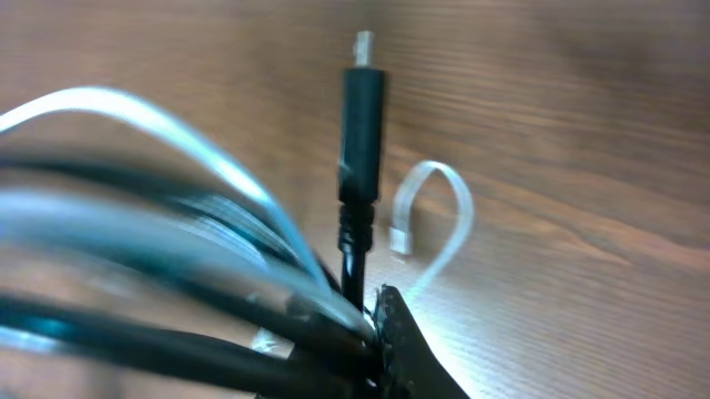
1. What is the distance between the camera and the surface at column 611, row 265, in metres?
0.222
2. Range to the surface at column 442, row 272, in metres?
0.264
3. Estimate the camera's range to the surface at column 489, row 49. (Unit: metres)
0.266
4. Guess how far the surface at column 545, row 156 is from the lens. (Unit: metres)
0.244
